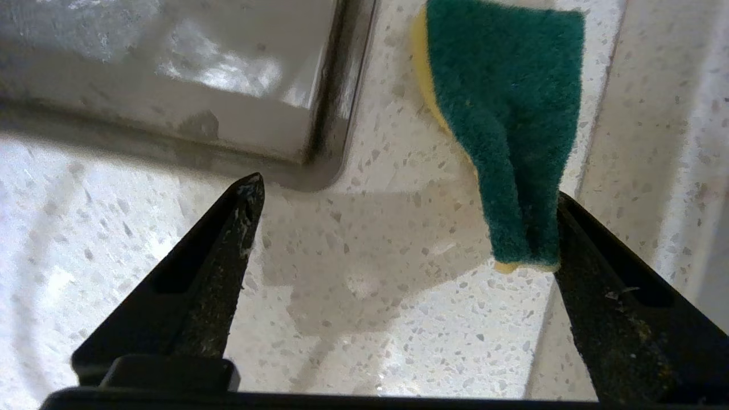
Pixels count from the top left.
depth reading for point x=51, y=255 (mm): 126
nearer to lens (point x=517, y=367 / point x=679, y=148): point x=679, y=148
viewer distance to point x=317, y=244 (mm): 137
